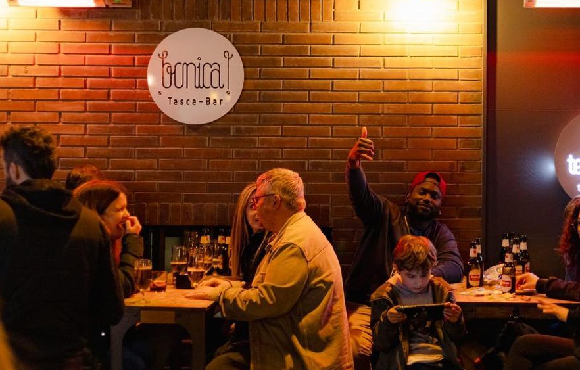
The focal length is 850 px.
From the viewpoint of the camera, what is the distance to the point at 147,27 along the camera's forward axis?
6.85 m

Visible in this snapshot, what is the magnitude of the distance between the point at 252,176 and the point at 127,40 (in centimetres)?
148

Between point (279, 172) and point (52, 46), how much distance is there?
2724 millimetres

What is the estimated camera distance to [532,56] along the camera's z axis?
22.3ft

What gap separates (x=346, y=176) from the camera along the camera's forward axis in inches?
246

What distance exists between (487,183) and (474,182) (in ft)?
0.38

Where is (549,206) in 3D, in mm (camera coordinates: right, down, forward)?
(2080, 174, 6775)

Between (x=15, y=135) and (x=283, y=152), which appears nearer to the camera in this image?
(x=15, y=135)

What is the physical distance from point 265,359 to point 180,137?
2520 millimetres

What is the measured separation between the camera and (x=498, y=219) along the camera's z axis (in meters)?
6.76

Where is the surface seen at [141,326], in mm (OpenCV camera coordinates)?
(-980, 939, 5616)

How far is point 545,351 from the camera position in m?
5.03

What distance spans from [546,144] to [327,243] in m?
2.61

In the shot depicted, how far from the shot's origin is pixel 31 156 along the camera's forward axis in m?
3.52

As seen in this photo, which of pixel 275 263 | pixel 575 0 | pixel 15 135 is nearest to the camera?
pixel 15 135

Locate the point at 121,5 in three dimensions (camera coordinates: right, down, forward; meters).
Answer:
(-1.27, -1.36, 6.45)

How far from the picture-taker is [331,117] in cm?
681

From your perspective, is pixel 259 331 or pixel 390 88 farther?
pixel 390 88

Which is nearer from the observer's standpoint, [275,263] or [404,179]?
[275,263]

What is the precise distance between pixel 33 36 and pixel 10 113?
0.65 metres

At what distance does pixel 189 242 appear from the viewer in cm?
608

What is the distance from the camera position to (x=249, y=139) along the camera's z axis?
22.4 ft

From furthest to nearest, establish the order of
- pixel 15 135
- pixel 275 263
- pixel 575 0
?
pixel 575 0, pixel 275 263, pixel 15 135
